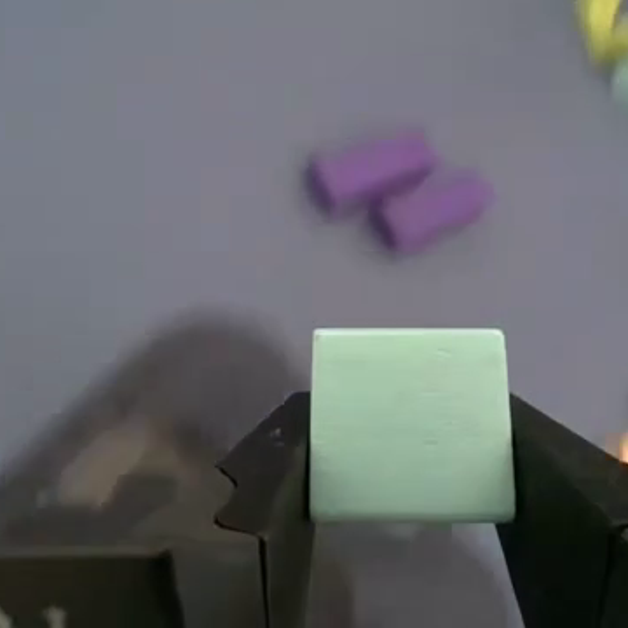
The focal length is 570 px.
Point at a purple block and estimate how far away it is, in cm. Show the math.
Pixel: (361, 171)
Endpoints: (364, 141), (382, 196)
Size in pixels = √((382 − 364)² + (196 − 141)²) = 58 px
Physical size ≈ 2.8 cm
Depth = focal length × physical size ÷ size in pixels = 570 × 2.8 ÷ 58 = 27.5 cm
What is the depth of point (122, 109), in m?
0.24
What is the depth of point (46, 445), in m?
0.19
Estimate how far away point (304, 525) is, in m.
0.08
